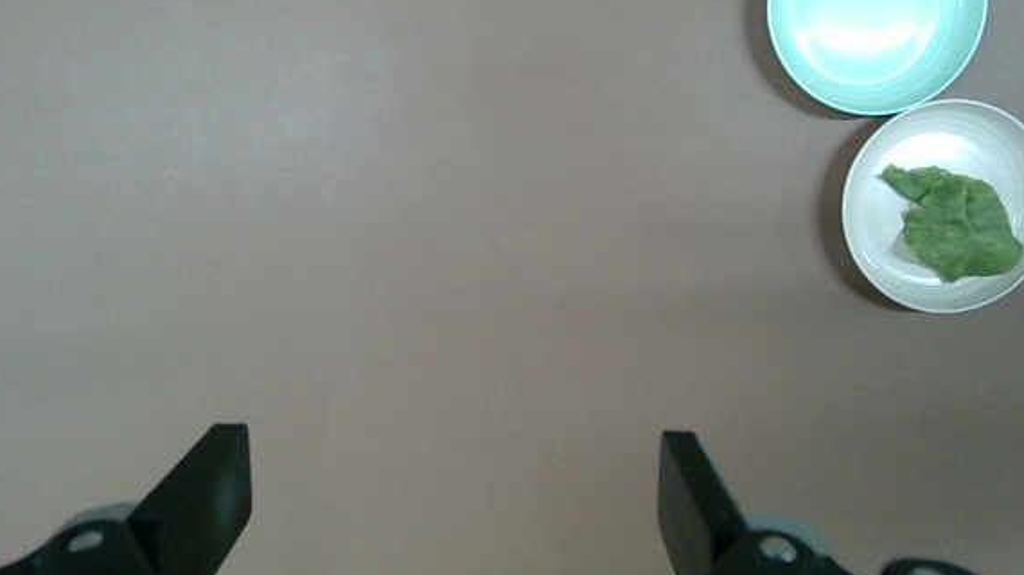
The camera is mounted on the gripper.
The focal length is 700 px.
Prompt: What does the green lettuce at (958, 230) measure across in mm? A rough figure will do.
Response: 91

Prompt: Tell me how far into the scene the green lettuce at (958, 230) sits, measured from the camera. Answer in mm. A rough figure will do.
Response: 643

